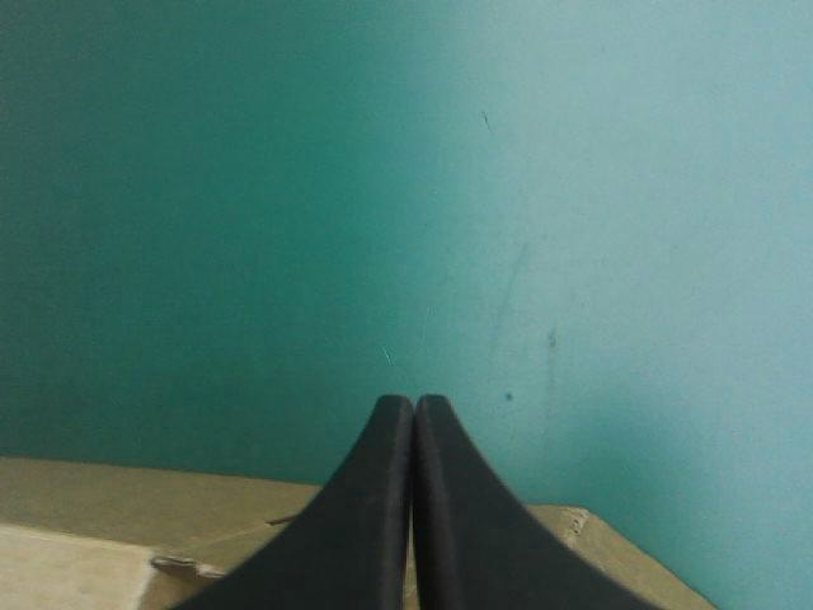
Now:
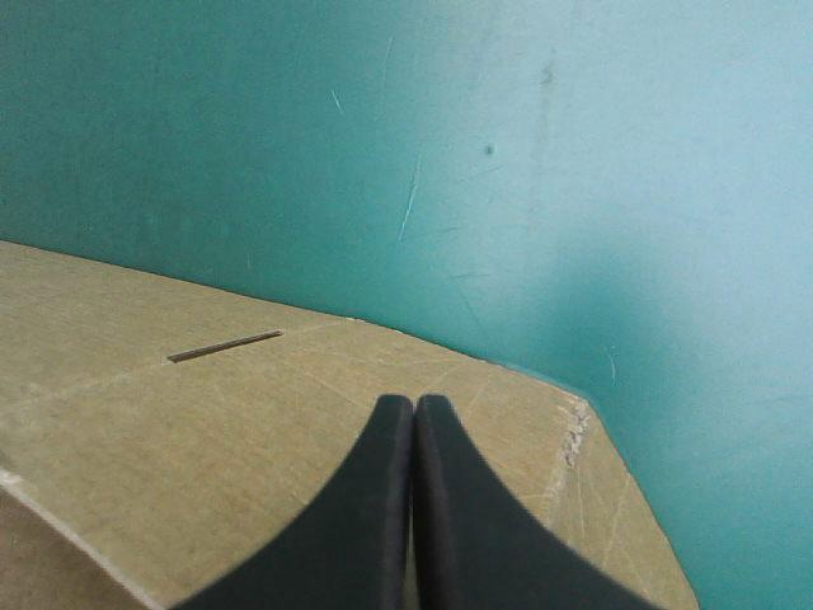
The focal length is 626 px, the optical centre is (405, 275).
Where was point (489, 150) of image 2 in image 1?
[509, 396]
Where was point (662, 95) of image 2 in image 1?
[641, 359]
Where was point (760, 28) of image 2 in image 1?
[708, 312]
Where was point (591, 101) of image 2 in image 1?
[587, 361]
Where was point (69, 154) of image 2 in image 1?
[163, 391]
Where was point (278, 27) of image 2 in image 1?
[341, 296]
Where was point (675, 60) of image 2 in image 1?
[647, 333]
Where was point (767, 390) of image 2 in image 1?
out of view
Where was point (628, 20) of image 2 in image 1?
[609, 302]
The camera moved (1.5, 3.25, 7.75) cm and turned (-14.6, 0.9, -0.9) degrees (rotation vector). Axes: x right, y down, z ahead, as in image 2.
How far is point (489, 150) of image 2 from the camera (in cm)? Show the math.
Match in image 1: (509, 396)
Lens distortion: small
Corrected for the turn = (509, 396) rotated by (14.6, -0.9, 0.9) degrees = (497, 236)
Disparity in y = 236 − 150 = 86 px
Pixels from centre = 236 − 275 = -39 px
Depth = (focal length × move down − pixels from centre × move ahead) ÷ disparity = (626 × 3.25 − (-39) × 7.75) ÷ 86 = (2034.5 − (-302.25)) ÷ 86 = 2336.75 ÷ 86 = 27.2 cm
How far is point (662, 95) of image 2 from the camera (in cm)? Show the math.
Match in image 1: (641, 359)
Lens distortion: small
Corrected for the turn = (641, 359) rotated by (14.6, -0.9, 0.9) degrees = (629, 202)
Disparity in y = 202 − 95 = 107 px
Pixels from centre = 202 − 275 = -73 px
Depth = (focal length × move down − pixels from centre × move ahead) ÷ disparity = (626 × 3.25 − (-73) × 7.75) ÷ 107 = (2034.5 − (-565.75)) ÷ 107 = 2600.25 ÷ 107 = 24.3 cm
